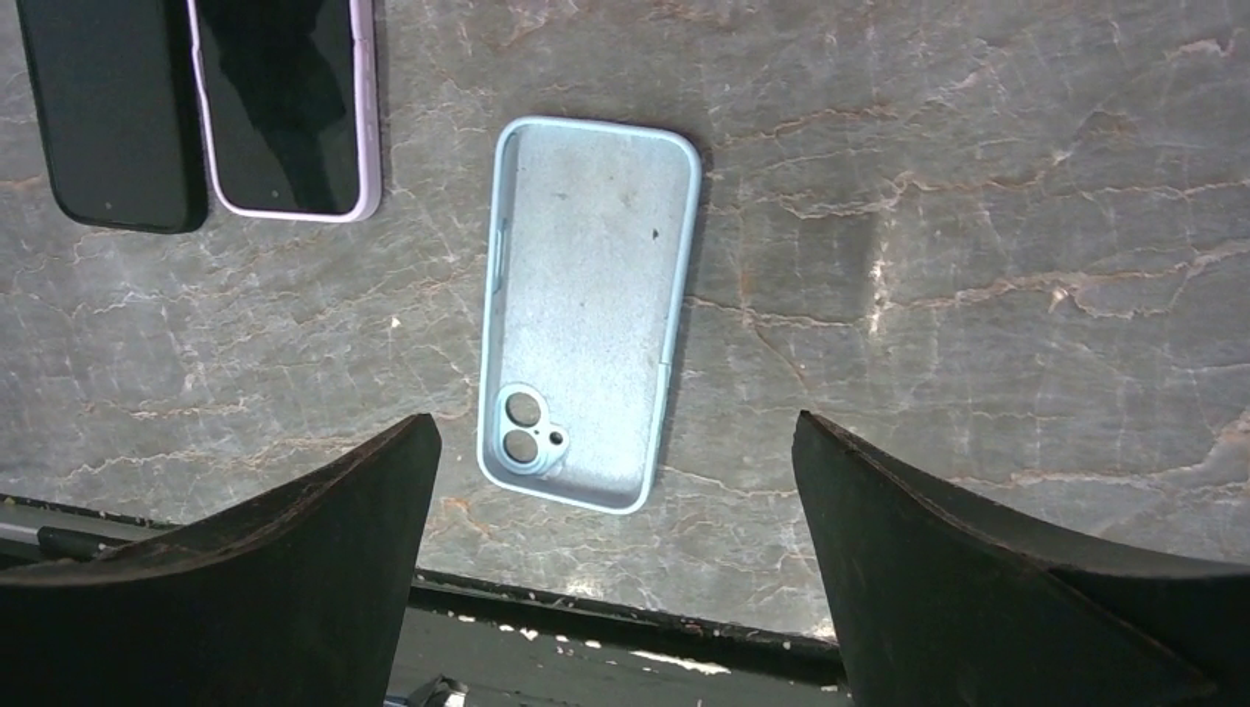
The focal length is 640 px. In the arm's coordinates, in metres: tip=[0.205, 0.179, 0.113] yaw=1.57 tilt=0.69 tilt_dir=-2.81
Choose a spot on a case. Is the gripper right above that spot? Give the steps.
Case: at (596, 180)
Going straight down, the gripper lands at: (687, 337)
Error right in the picture ≈ -0.035 m
Error up in the picture ≈ 0.060 m
Picture right, in the arm's axes = (cos(yaw), sin(yaw)) = (cos(1.57), sin(1.57)) = (0.001, 1.000)
Picture up, in the arm's axes = (-sin(yaw), cos(yaw)) = (-1.000, 0.001)
Move = error right · picture right + error up · picture up = -0.035 · (0.001, 1.000) + 0.060 · (-1.000, 0.001) = (-0.060, -0.035) m
Target = tip + move = (0.205, 0.179) + (-0.060, -0.035) = (0.145, 0.144) m
Length of the move = √((-0.060)² + (-0.035)²) = 0.069 m
Lined up (within 0.02 m)? 0.069 ≥ 0.02, so no
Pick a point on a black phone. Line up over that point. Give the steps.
Black phone: at (106, 44)
Going straight down, the gripper lands at: (687, 337)
Error right in the picture ≈ -0.242 m
Error up in the picture ≈ 0.119 m
Picture right, in the arm's axes = (cos(yaw), sin(yaw)) = (cos(1.57), sin(1.57)) = (0.001, 1.000)
Picture up, in the arm's axes = (-sin(yaw), cos(yaw)) = (-1.000, 0.001)
Move = error right · picture right + error up · picture up = -0.242 · (0.001, 1.000) + 0.119 · (-1.000, 0.001) = (-0.119, -0.242) m
Target = tip + move = (0.205, 0.179) + (-0.119, -0.242) = (0.086, -0.063) m
Length of the move = √((-0.119)² + (-0.242)²) = 0.270 m
Lined up to begin with (within 0.02 m)? 0.270 ≥ 0.02, so no
